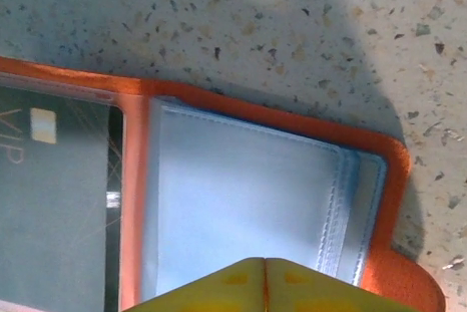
How much reach is still needed along the approach axis to get level with the black credit card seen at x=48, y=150, in centimetres? A rough figure will do. Reply in plain English. Close to 4 cm.
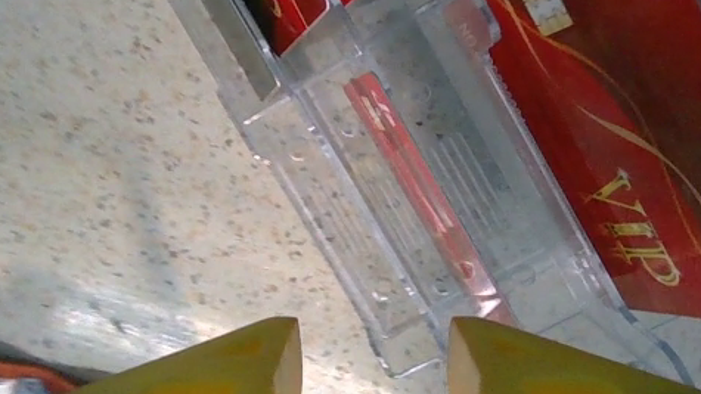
How much reach is still needed along the approach axis to get level with the red credit card seen at x=630, y=84, in centimetres? A rough figure will do. Reply in plain English. Close to 3 cm.
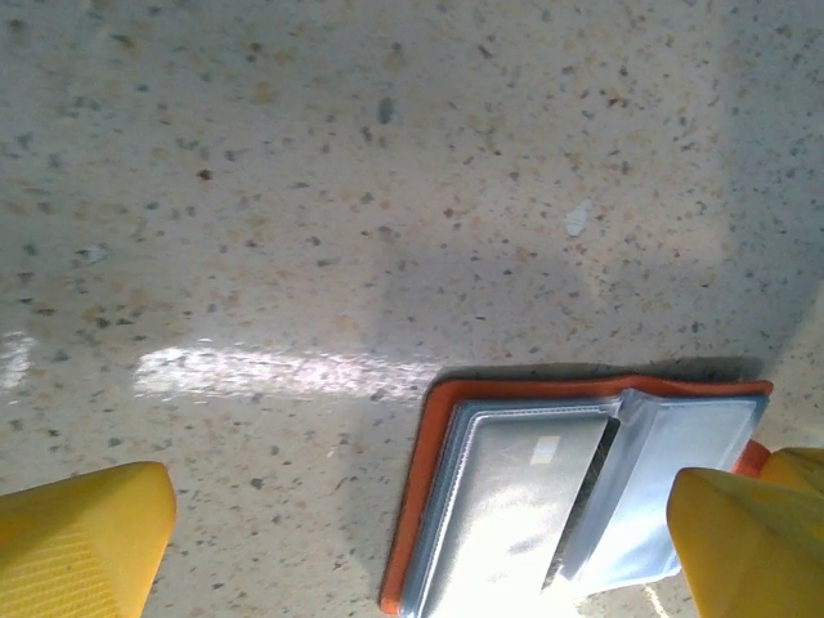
How much reach is still needed along the approach axis to get level with the orange cover seen at x=447, y=393, in centimetres? A rough figure will do. Reply in plain English. Close to 5 cm.
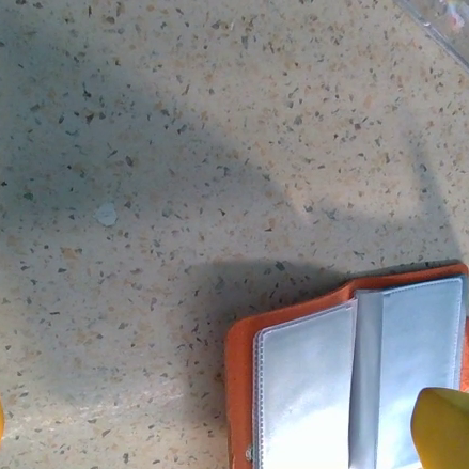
How much reach is still needed along the approach axis to get level with the card holder seen at x=302, y=355, in centimetres? A rough figure will do. Reply in plain English. Close to 5 cm.
